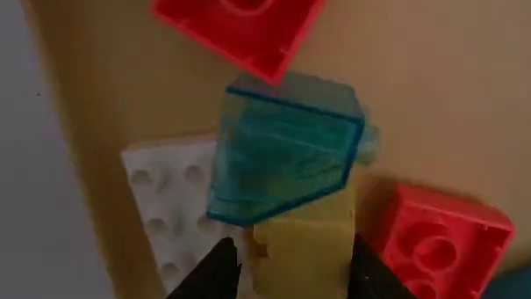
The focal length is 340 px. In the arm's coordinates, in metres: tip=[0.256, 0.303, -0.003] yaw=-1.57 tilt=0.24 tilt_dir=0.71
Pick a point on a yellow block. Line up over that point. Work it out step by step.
Yellow block: pixel (304, 279)
Spot straight below the gripper: (290, 253)
Gap right in the picture ~ 0.005 m
Gap up in the picture ~ 0.002 m
Picture right, in the arm's axes = (cos(yaw), sin(yaw)) = (cos(-1.57), sin(-1.57)) = (0.001, -1.000)
Picture up, in the arm's axes = (-sin(yaw), cos(yaw)) = (1.000, 0.001)
Move = gap right * picture right + gap up * picture up = 0.005 * (0.001, -1.000) + 0.002 * (1.000, 0.001) = (0.002, -0.005) m
Goal = tip + move = (0.256, 0.303) + (0.002, -0.005) = (0.258, 0.298) m
Length of the move = sqrt(0.002**2 + (-0.005)**2) = 0.005 m
Already lined up (within 0.02 m)? 0.005 < 0.02, so yes
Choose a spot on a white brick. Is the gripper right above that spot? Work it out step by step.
White brick: pixel (168, 196)
Spot straight below the gripper: (290, 253)
Gap right in the picture ~ -0.043 m
Gap up in the picture ~ 0.007 m
Picture right, in the arm's axes = (cos(yaw), sin(yaw)) = (cos(-1.57), sin(-1.57)) = (0.001, -1.000)
Picture up, in the arm's axes = (-sin(yaw), cos(yaw)) = (1.000, 0.001)
Move = gap right * picture right + gap up * picture up = -0.043 * (0.001, -1.000) + 0.007 * (1.000, 0.001) = (0.007, 0.043) m
Goal = tip + move = (0.256, 0.303) + (0.007, 0.043) = (0.263, 0.346) m
Length of the move = sqrt(0.007**2 + 0.043**2) = 0.044 m
Lined up (within 0.02 m)? 0.044 >= 0.02, so no
